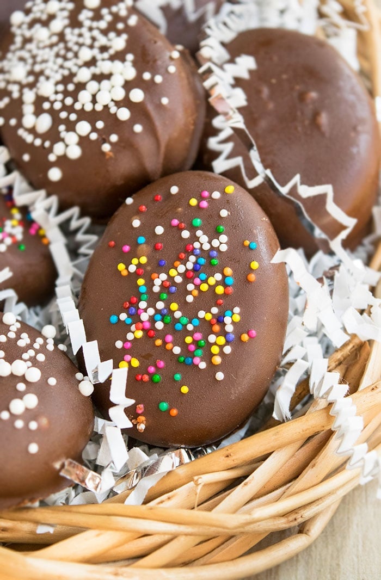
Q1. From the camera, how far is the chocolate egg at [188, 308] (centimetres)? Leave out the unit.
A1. 20.4

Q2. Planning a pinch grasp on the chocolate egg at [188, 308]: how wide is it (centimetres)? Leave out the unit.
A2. 4.7

